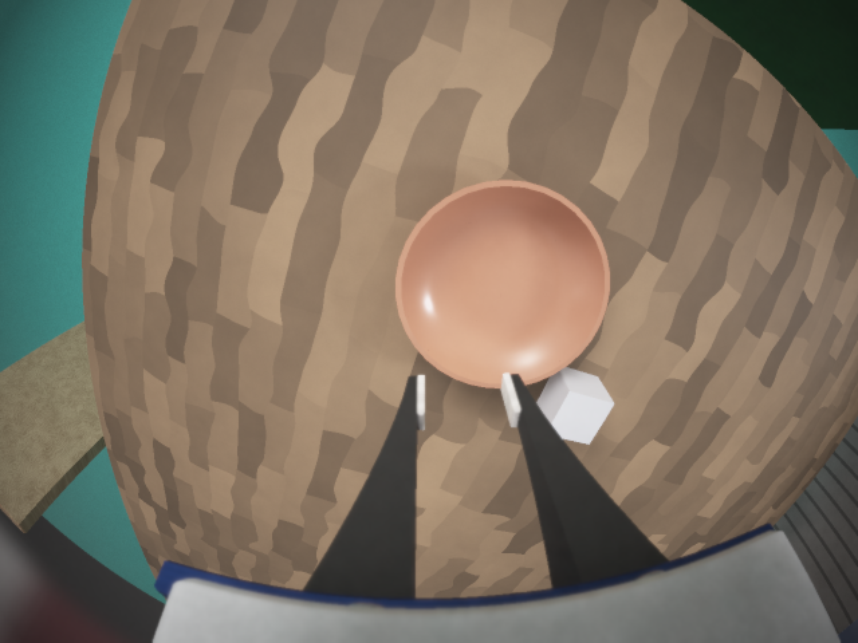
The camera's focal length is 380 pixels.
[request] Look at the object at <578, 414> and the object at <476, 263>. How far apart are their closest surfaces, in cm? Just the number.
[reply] 0.9
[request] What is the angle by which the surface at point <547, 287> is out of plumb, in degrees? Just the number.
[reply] 89
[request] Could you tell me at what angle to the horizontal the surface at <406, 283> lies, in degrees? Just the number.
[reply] 51
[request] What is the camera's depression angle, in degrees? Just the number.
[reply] 68
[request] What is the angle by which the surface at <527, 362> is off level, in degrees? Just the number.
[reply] 45
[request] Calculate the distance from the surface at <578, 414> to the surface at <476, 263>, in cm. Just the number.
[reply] 10.6
